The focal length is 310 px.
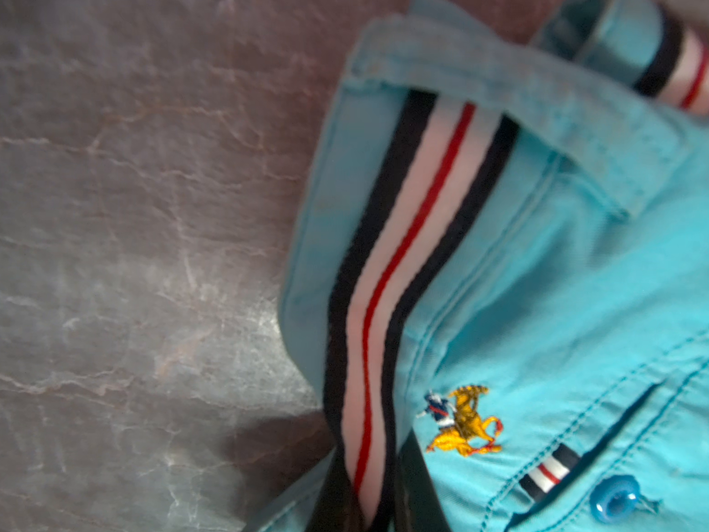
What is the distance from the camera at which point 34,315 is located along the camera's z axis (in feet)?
0.332

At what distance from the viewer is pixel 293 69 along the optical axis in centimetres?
7.2

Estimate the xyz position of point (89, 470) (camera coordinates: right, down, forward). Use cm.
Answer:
(-10.1, 7.3, 12.6)

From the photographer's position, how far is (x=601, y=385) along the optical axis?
0.083 metres

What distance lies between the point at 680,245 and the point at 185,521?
7.47 inches

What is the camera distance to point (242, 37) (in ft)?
0.230

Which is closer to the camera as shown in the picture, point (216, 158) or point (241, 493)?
point (216, 158)

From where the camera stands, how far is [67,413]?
116mm

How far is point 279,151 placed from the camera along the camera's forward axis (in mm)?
79

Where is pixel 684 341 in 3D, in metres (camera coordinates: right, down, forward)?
(0.087, 0.019, 0.075)

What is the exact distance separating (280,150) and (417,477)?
0.263 feet

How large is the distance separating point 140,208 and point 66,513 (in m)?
0.135

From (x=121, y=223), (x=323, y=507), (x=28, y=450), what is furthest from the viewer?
(x=28, y=450)

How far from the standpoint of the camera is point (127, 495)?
0.130 m

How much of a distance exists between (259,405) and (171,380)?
0.098ft

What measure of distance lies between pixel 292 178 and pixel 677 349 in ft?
0.365

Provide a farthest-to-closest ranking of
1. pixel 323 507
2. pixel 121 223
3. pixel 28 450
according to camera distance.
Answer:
pixel 28 450 > pixel 121 223 > pixel 323 507

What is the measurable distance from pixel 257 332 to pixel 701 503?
0.518 feet

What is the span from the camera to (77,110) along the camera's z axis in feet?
0.257

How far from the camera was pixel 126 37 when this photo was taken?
0.072 meters

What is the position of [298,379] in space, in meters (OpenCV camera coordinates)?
(-0.018, 0.035, 0.105)

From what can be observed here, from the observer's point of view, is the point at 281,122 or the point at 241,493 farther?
the point at 241,493
